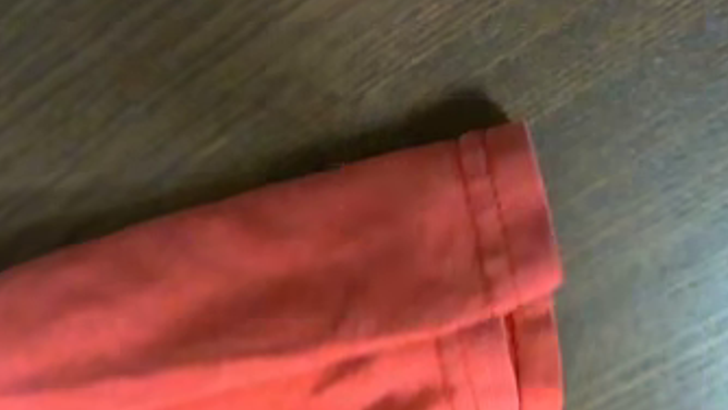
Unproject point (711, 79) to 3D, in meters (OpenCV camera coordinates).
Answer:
(0.078, -0.028, 0.156)

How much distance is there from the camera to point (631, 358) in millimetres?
170

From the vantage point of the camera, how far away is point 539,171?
15.5 cm

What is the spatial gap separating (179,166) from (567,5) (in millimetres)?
96

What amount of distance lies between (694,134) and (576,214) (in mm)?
32

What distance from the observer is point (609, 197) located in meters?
0.164

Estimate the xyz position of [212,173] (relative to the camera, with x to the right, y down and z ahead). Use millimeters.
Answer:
(-35, -7, 172)

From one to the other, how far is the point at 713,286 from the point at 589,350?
33 millimetres

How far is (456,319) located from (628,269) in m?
0.044

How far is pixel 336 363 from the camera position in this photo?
0.555 ft

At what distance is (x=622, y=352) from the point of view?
170 mm

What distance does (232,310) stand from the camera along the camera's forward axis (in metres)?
0.165

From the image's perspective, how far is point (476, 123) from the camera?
0.163 m

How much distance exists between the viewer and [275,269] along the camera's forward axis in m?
0.165

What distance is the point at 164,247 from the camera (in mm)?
167

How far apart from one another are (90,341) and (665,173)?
0.139m

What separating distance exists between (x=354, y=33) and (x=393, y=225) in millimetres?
44

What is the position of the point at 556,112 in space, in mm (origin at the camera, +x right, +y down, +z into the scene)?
(44, -21, 161)
